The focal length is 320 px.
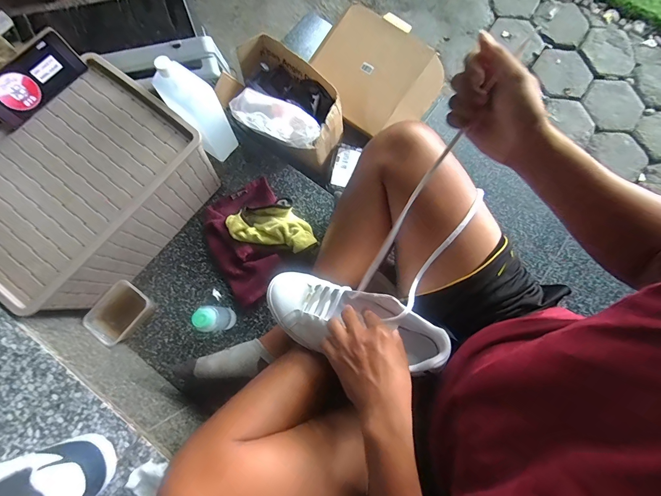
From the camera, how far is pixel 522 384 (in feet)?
1.02

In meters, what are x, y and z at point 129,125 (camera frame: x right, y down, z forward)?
(-0.348, -0.212, 0.562)

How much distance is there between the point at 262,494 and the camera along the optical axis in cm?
37.3

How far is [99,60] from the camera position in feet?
1.91

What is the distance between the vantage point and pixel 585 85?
3.720 feet

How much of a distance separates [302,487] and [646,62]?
1.68 m

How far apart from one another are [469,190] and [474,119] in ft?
0.54

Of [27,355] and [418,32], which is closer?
[27,355]

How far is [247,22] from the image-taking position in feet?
3.61

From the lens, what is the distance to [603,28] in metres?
1.18

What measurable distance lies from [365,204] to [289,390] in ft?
1.02

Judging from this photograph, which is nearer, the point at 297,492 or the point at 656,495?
the point at 656,495

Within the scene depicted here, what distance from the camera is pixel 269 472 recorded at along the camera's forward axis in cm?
38.8

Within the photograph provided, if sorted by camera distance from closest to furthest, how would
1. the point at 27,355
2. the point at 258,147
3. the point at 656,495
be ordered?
the point at 656,495
the point at 27,355
the point at 258,147

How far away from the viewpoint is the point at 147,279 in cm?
67.5

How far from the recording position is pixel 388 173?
0.51 m

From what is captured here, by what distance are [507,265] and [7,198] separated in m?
0.81

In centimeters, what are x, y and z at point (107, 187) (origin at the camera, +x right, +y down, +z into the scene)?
(-36.9, -10.1, 53.8)

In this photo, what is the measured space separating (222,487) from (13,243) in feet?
1.61

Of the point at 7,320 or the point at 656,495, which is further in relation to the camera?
the point at 7,320

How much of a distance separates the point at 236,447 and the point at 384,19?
3.135 ft

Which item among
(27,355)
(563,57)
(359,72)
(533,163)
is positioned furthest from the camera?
(563,57)

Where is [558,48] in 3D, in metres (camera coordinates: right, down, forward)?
(0.819, -0.718, 1.168)
